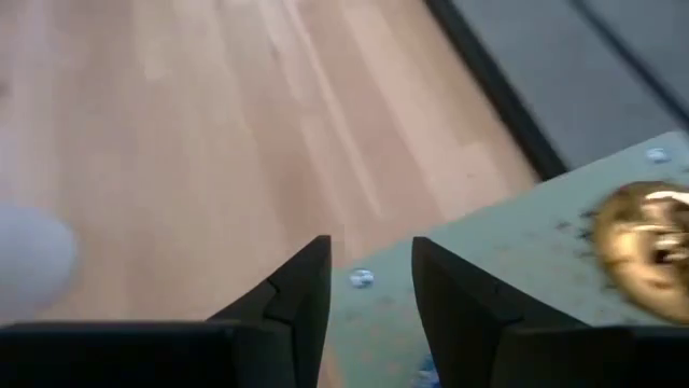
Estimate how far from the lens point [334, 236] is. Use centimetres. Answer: 31.1 cm.
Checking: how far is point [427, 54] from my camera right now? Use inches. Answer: 15.3 in.
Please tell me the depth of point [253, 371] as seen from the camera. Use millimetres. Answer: 40 mm.
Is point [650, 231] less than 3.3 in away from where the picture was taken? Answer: No.
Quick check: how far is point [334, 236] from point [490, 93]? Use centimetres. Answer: 21.9 cm.
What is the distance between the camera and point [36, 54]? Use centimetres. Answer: 40.0 cm.
